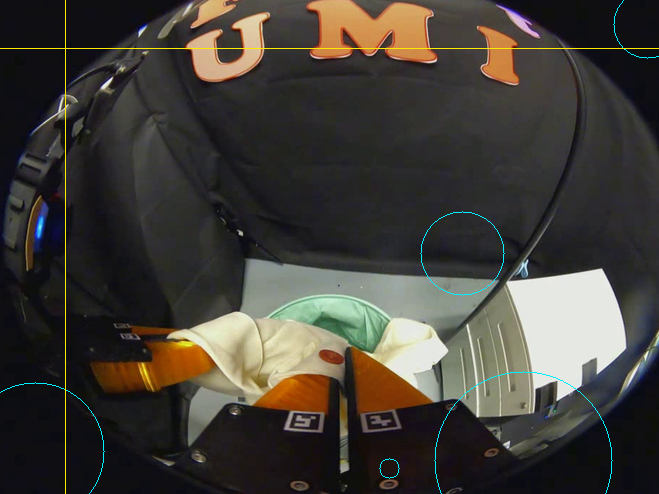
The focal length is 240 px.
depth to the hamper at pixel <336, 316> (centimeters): 63.3
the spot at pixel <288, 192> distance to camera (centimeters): 96.8
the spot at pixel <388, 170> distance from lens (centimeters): 79.7
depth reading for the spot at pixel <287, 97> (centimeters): 60.5
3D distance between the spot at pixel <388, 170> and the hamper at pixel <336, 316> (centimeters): 61.5
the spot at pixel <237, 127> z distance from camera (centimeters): 71.7
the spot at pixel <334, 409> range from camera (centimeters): 7.3
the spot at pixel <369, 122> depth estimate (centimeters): 64.9
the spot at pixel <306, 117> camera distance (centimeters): 67.1
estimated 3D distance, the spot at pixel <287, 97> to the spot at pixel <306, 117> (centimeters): 11.5
